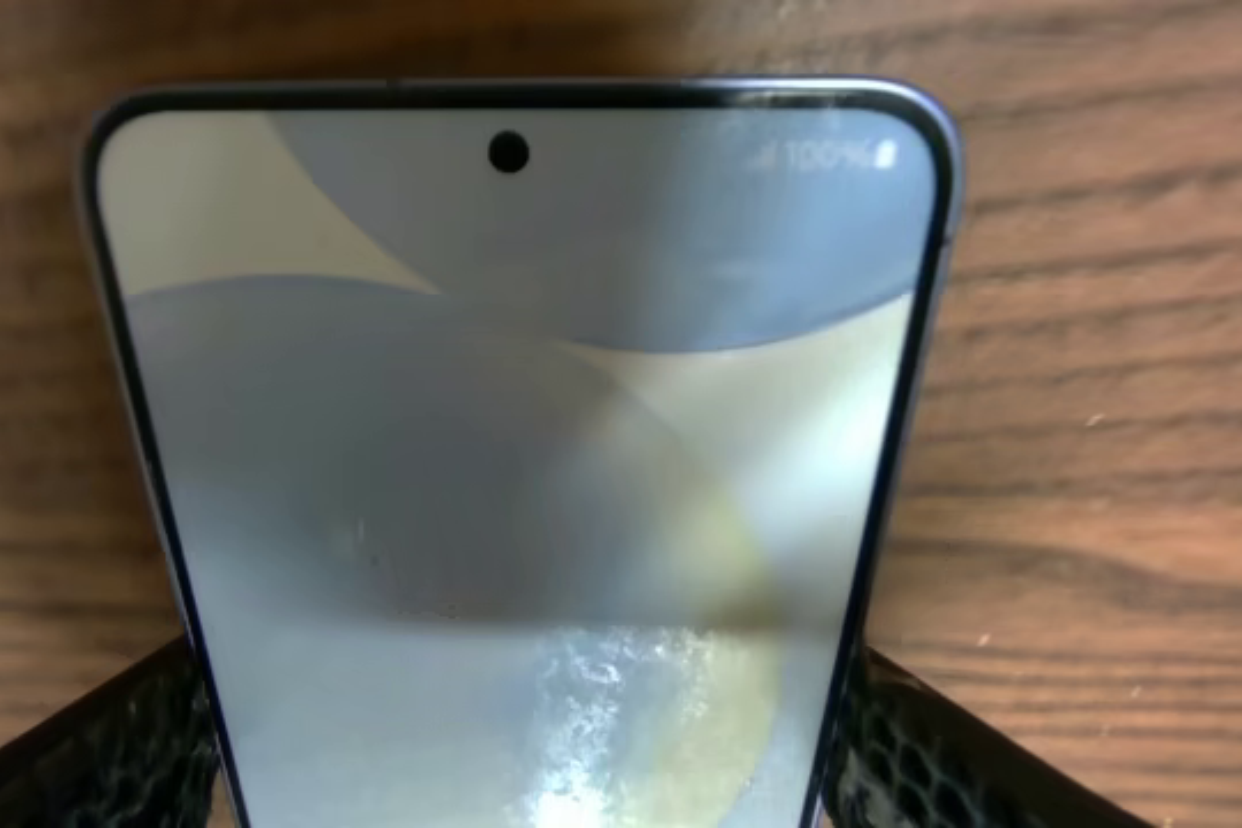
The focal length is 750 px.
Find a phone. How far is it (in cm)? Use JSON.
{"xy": [520, 313], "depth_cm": 6.6}
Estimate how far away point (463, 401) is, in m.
0.070
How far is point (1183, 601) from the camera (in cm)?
9.1
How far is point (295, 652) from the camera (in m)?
0.084
